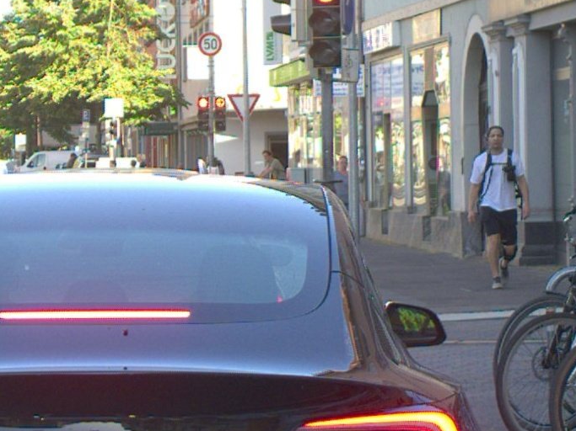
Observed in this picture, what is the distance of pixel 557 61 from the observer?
37536mm

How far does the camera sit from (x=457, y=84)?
46655 mm

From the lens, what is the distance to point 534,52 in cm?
3934

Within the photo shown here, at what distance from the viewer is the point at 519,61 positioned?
39469 mm

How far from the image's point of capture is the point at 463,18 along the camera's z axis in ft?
148

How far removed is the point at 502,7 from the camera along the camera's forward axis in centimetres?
4177

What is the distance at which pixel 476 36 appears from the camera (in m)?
44.2
